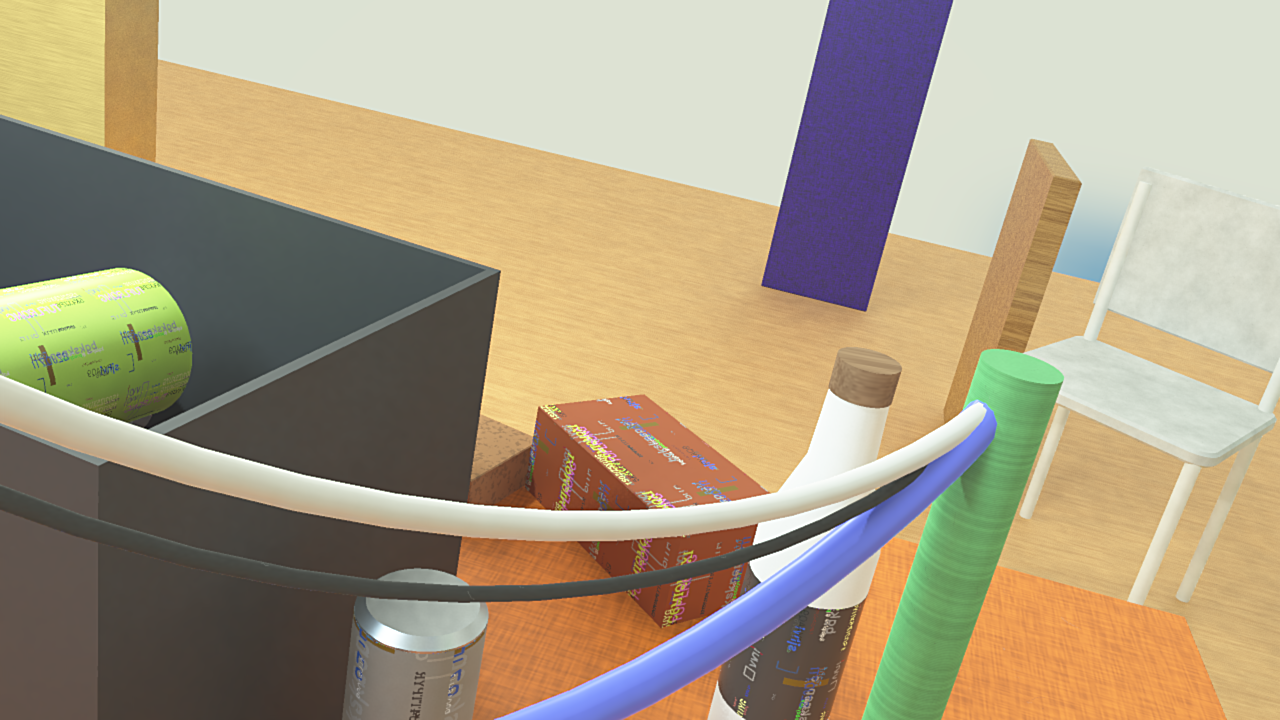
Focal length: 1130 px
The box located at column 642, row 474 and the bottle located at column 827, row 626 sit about 21.4 cm from each other.
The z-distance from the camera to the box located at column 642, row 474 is 72.5 cm.
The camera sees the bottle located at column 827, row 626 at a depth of 53.7 cm.
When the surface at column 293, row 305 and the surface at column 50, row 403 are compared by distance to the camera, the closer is the surface at column 50, row 403.
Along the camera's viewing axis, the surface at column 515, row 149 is 518.8 cm out.
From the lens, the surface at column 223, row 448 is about 39.5 cm away.
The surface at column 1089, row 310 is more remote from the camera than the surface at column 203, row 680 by 404.6 cm.
